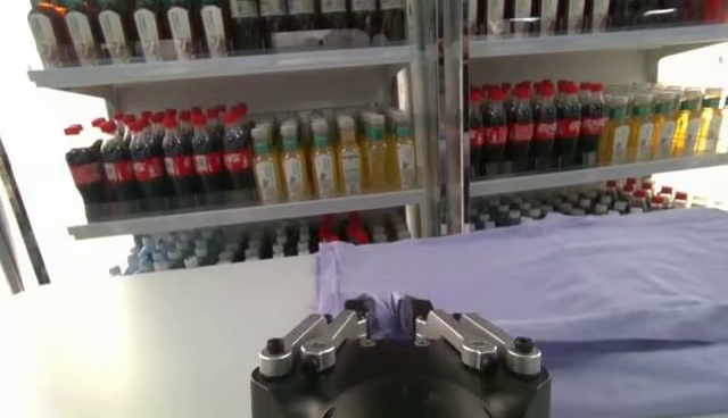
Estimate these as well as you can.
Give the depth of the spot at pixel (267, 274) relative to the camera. about 41.4 centimetres
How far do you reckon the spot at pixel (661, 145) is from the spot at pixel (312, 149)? about 99.7 centimetres
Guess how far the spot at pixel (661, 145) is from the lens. about 107.2 centimetres
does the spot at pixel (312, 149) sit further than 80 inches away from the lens no
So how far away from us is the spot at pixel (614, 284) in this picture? about 34.1 centimetres
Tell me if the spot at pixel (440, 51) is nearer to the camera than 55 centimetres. no
